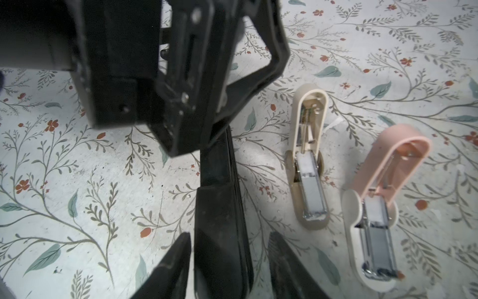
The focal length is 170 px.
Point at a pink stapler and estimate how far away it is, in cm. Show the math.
Position in the image: (400, 148)
Edge pixels: (358, 277), (399, 124)
Size in pixels = √((399 - 358)² + (277 - 124)²) = 158 px
Real size ≈ 10.7 cm
Distance = focal length × real size / size in pixels = 170 × 10.7 / 158 = 11.5 cm
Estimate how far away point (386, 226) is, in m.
0.12
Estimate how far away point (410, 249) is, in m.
0.13
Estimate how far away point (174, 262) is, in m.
0.07
